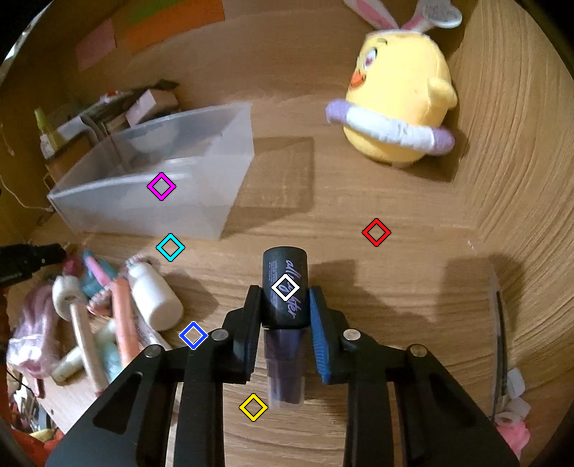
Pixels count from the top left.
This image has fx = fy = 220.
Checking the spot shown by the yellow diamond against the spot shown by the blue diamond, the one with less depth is the spot shown by the yellow diamond.
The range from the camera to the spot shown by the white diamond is 10.9 cm.
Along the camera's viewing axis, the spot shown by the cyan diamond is 18.8 cm out.
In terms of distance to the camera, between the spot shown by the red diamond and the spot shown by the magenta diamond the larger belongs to the spot shown by the red diamond.
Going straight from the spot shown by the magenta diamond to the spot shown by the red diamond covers 17.8 cm.
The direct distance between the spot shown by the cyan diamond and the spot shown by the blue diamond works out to 9.1 cm.
